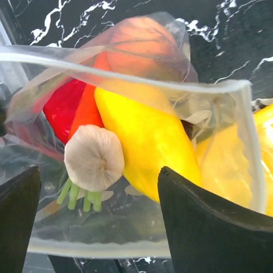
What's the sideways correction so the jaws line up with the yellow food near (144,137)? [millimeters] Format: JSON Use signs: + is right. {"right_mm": 41}
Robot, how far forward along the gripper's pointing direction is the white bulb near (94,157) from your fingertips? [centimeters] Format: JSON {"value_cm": 2.4}
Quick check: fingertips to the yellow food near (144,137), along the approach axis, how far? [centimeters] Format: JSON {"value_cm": 3.9}
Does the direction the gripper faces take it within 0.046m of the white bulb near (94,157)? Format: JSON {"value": true}
